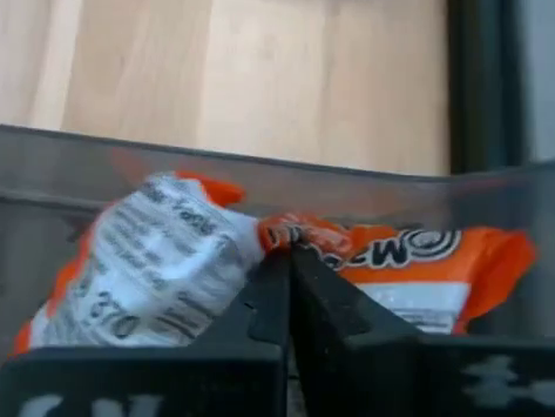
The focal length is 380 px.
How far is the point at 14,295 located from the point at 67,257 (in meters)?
0.020

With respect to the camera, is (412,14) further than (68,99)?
Yes

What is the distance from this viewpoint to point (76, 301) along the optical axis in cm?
8.3

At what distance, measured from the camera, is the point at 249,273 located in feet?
0.301

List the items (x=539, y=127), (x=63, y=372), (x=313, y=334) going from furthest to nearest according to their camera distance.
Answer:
1. (x=539, y=127)
2. (x=313, y=334)
3. (x=63, y=372)

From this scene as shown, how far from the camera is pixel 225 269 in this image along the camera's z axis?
3.45 inches

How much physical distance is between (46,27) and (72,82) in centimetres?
2.4

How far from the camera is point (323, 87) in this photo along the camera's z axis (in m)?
0.152

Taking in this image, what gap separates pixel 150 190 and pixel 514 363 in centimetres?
8.2

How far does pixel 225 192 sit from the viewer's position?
10.4 centimetres

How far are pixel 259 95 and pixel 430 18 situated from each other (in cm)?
8.6

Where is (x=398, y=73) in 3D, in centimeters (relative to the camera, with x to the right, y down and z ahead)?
(4.9, -5.6, 16.1)

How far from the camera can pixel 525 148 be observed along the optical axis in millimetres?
149

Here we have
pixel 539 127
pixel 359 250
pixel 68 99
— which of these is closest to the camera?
pixel 359 250

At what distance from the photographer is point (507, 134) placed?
0.493ft

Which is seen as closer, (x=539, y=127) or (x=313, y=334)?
(x=313, y=334)

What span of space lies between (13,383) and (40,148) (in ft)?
0.373

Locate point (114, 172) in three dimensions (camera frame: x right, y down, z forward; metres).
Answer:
(-0.057, -0.013, 0.128)

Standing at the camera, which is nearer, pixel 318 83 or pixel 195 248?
pixel 195 248

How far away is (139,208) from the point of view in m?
0.092

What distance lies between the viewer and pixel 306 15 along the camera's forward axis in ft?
0.513

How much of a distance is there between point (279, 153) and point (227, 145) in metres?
0.020

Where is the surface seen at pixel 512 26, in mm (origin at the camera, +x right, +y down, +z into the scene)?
(94, -73, 160)
